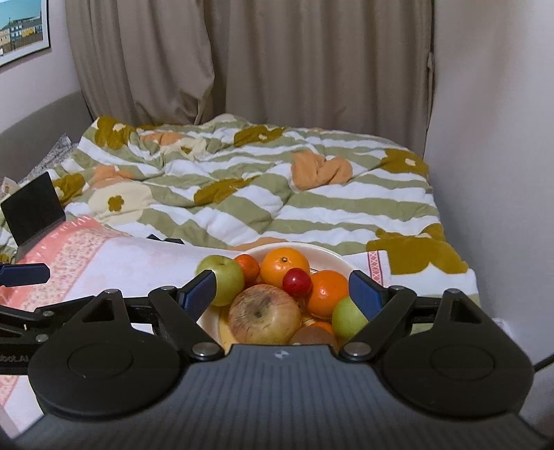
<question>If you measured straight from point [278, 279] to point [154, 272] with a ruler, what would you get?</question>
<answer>~192 mm</answer>
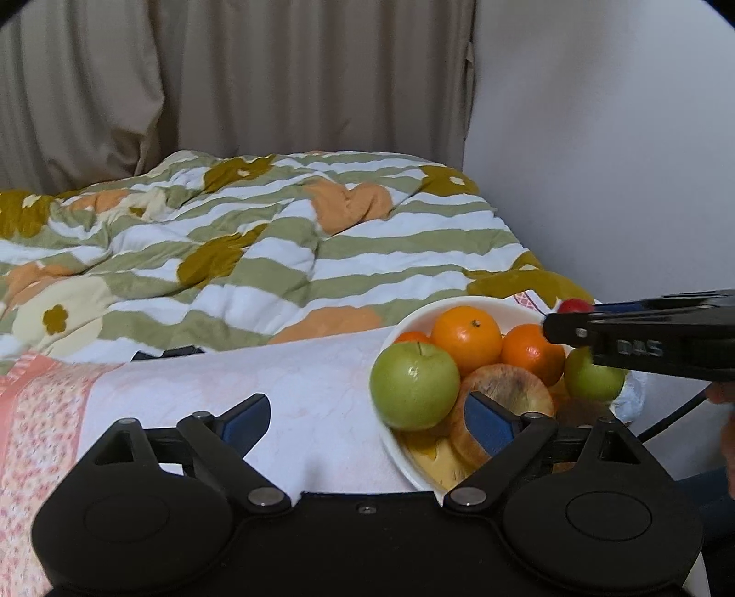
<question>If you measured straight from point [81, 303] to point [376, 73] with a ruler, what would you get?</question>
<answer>~1167 mm</answer>
